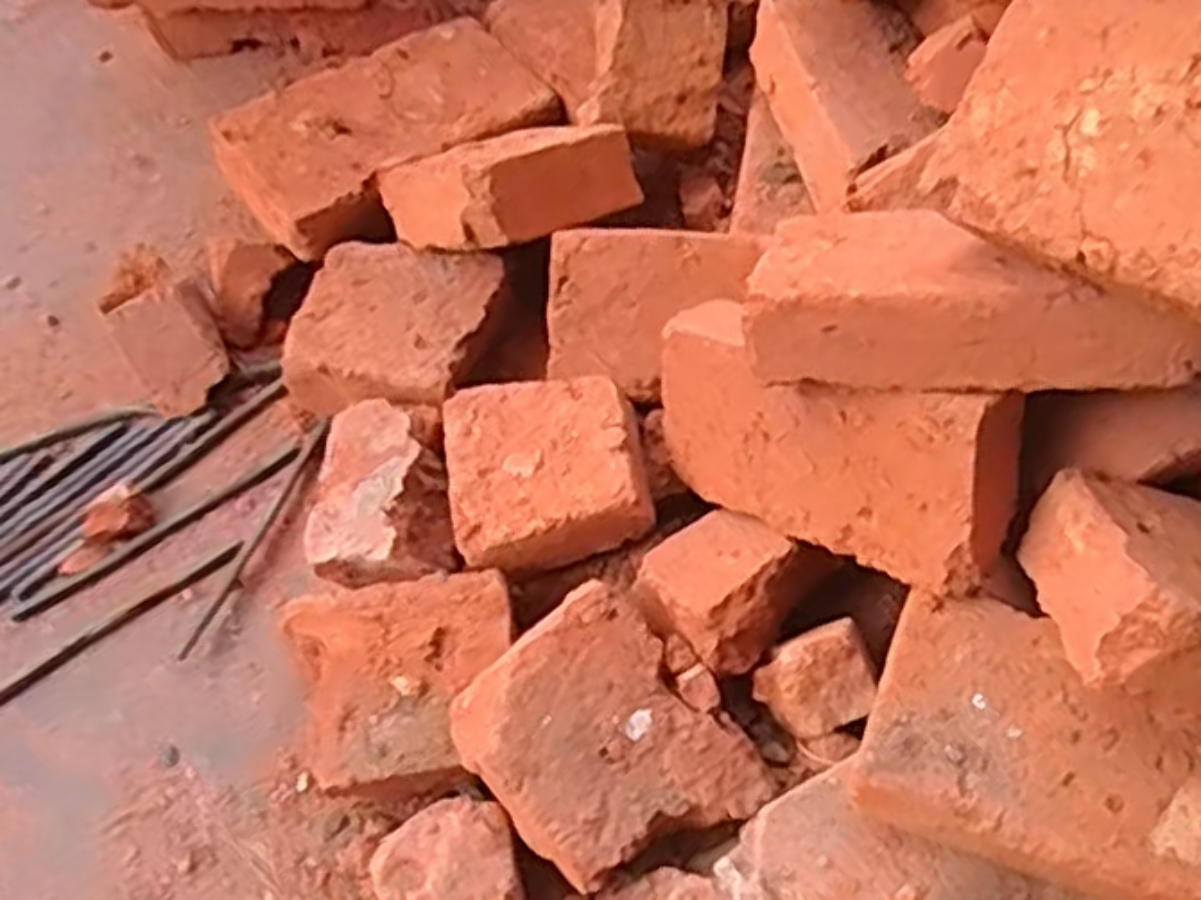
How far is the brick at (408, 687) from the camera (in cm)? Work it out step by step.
Edge pixels: (281, 628), (514, 628)
Actual size: about 12.1 cm
Apparent size = 514 - 281 = 233 px
Focal length: about 1080 px
Depth = focal length * actual size / apparent size = 1080 * 12.1 / 233 = 56.1 cm
